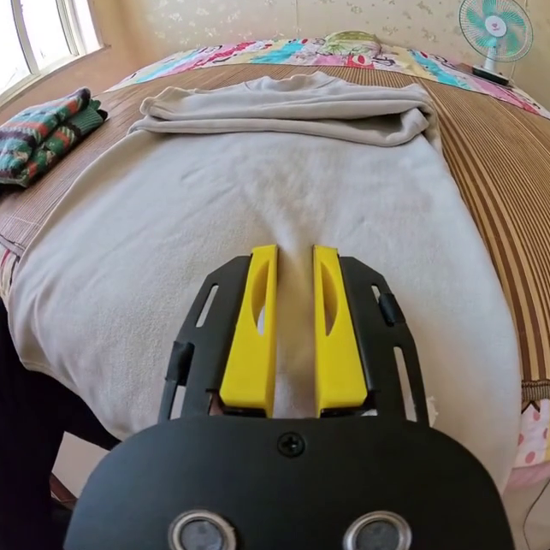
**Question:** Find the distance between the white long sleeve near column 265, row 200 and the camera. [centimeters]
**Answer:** 21.8 cm

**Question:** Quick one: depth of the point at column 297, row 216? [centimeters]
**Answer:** 20.3 cm

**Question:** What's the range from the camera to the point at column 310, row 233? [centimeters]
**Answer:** 19.2 cm

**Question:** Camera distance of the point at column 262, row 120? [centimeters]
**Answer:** 29.9 cm

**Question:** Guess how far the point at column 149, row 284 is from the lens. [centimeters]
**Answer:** 18.1 cm

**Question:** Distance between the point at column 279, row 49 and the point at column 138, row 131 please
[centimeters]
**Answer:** 111.3 cm

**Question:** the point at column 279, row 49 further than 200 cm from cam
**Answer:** No

